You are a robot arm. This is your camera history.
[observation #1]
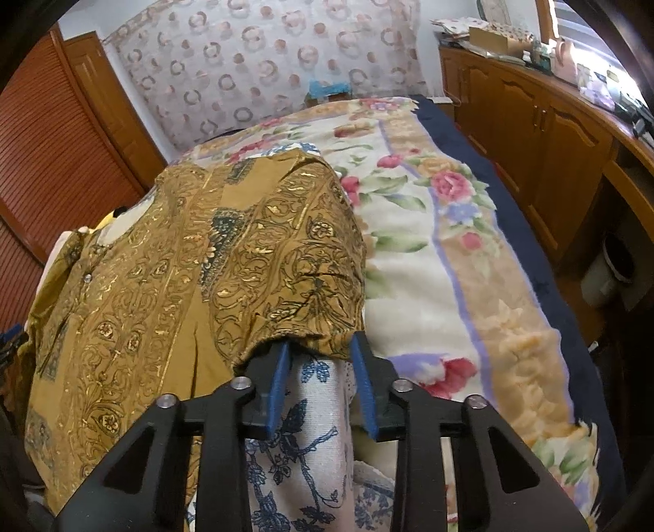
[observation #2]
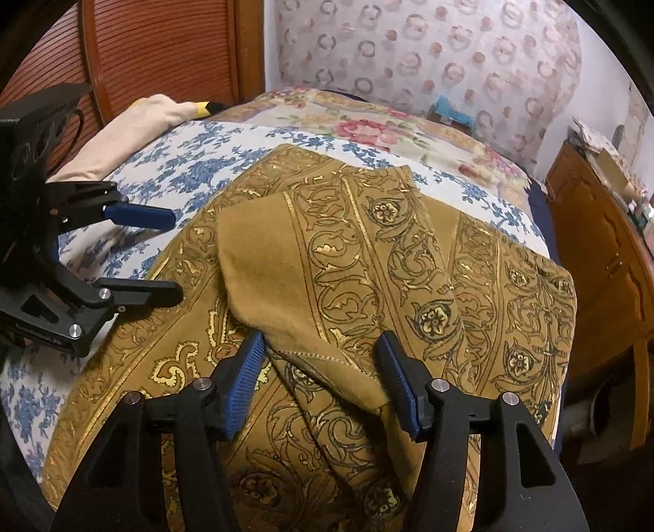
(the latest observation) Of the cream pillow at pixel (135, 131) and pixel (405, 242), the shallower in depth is pixel (405, 242).
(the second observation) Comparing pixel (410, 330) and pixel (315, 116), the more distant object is pixel (315, 116).
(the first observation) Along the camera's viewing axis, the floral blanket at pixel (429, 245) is 0.46 meters out.
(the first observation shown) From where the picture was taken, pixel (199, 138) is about 1.77 meters away.
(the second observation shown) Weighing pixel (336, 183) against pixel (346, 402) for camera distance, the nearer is pixel (346, 402).
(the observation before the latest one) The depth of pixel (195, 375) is 0.11 meters.
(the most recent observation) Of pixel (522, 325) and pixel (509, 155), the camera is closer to pixel (522, 325).
